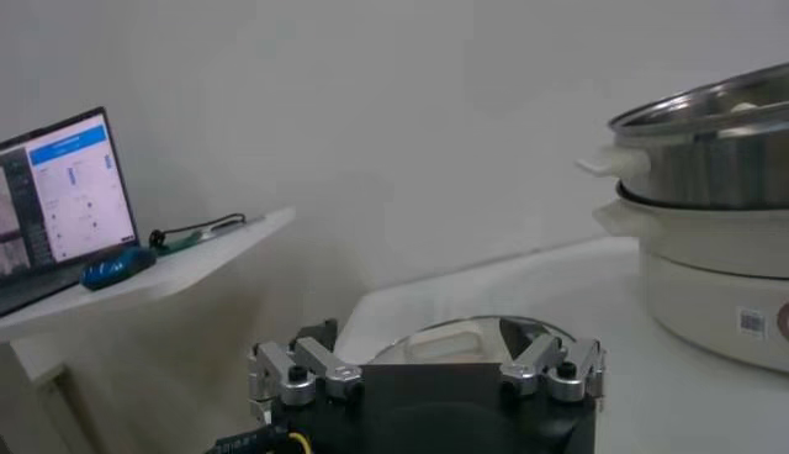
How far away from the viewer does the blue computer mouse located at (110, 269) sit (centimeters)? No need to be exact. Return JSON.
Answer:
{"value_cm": 45}
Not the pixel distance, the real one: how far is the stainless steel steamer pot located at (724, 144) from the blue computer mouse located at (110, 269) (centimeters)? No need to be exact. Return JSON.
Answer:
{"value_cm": 60}
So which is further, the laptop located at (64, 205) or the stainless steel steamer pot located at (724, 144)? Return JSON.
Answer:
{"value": "laptop"}
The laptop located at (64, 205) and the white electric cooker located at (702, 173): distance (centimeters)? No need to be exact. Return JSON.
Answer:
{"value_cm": 92}
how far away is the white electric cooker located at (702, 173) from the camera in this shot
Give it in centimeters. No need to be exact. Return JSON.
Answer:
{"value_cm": 31}
